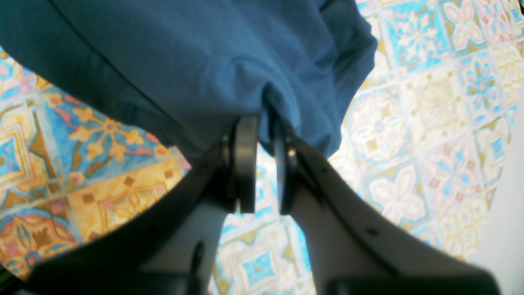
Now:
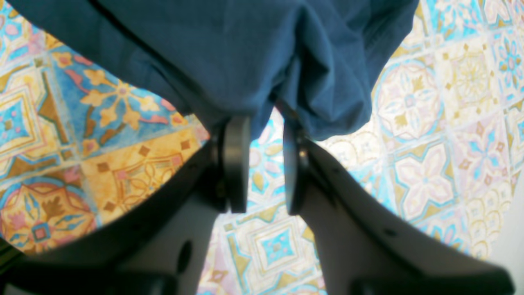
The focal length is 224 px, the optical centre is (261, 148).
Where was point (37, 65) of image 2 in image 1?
[28, 105]
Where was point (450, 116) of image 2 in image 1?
[417, 139]
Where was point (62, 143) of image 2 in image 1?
[50, 177]
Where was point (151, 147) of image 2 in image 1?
[136, 177]
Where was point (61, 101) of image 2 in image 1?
[50, 138]
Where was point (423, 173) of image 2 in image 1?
[396, 193]
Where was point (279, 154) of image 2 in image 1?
[258, 180]
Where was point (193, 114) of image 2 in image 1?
[175, 146]
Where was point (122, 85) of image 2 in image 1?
[109, 121]
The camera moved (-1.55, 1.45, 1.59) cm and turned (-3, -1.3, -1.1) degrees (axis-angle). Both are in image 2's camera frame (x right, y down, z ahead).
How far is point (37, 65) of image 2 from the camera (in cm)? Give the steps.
Match in image 1: (28, 105)
Lens distortion: small
With the camera's turn undone = (28, 105) rotated by (3, 1.3, 1.1) degrees = (37, 89)
Disparity in y = 89 - 65 = 24 px
Pixels from centre = 89 - 148 = -59 px
Depth = (focal length * move down - pixels from centre * move ahead) / disparity = (224 * 1.45 - (-59) * 1.59) / 24 = (324.8 - (-93.81)) / 24 = 418.61 / 24 = 17.4 cm
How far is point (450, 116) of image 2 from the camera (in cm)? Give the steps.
Match in image 1: (417, 139)
Lens distortion: small
With the camera's turn undone = (417, 139) rotated by (3, 1.3, 1.1) degrees = (425, 130)
Disparity in x = 425 - 450 = -25 px
Pixels from centre = 425 - 261 = 164 px
Depth = (focal length * move right - pixels from centre * move ahead) / disparity = (224 * (-1.55) - 164 * 1.59) / (-25) = (-347.2 - 260.76) / (-25) = -607.96 / (-25) = 24.3 cm
